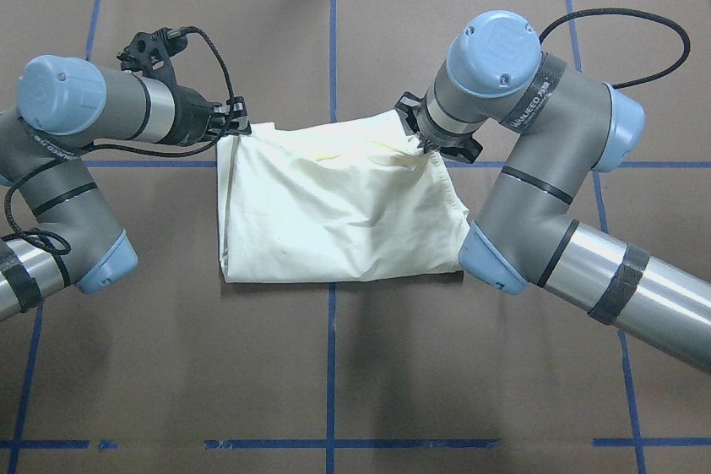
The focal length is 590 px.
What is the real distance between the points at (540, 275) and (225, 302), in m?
0.441
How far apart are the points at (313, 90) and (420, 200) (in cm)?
25.9
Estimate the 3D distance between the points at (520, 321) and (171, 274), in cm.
49.3
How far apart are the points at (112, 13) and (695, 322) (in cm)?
95.0
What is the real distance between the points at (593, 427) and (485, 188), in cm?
36.1
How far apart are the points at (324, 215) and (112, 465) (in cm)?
42.6
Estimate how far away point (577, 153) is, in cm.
55.3
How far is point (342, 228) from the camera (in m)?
0.841
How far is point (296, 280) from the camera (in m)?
0.823
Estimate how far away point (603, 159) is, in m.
0.562
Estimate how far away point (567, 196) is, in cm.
56.5
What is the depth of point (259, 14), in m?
0.996
